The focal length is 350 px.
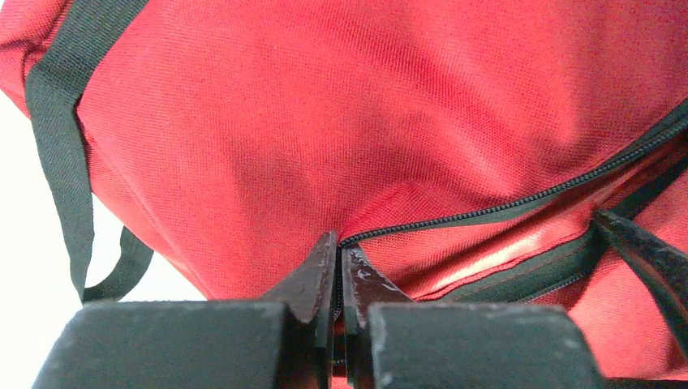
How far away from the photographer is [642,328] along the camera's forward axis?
0.474 ft

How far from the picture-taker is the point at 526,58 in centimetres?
11.3

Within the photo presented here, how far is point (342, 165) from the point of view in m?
0.140

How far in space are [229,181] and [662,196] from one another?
16.6cm

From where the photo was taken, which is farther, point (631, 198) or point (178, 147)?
point (178, 147)

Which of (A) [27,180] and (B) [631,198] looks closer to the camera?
(B) [631,198]

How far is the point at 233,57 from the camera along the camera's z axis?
0.442ft

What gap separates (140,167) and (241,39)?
0.253 feet

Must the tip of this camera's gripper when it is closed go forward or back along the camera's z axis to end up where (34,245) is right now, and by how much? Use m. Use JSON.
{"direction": "forward", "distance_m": 0.158}

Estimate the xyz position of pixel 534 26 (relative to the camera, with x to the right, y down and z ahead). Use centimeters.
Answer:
(6.0, -5.5, 11.1)

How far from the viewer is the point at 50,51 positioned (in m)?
0.153

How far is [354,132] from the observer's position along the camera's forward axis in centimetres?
13.4

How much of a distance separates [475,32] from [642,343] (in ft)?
0.488

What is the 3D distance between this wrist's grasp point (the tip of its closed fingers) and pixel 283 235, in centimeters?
2.7

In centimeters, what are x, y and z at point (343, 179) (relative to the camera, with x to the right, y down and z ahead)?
(-0.1, -0.8, 14.2)

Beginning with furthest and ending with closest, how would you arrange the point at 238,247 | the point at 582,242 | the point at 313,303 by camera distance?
the point at 238,247, the point at 582,242, the point at 313,303

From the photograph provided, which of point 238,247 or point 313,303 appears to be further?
point 238,247

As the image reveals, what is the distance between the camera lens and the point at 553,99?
116 millimetres

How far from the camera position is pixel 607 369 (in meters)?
0.157

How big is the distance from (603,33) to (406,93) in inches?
2.52

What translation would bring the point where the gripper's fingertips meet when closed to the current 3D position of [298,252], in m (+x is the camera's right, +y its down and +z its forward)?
(-0.019, 0.006, 0.009)

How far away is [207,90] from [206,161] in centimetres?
3.0

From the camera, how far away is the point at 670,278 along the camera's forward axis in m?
0.093

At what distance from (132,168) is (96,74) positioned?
0.142 ft

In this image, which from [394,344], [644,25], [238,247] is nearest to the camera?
[394,344]

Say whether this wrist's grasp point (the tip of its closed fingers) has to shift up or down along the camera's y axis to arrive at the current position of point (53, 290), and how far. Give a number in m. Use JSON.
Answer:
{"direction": "down", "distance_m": 0.067}

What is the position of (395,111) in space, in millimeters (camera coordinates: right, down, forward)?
(18, -32, 127)
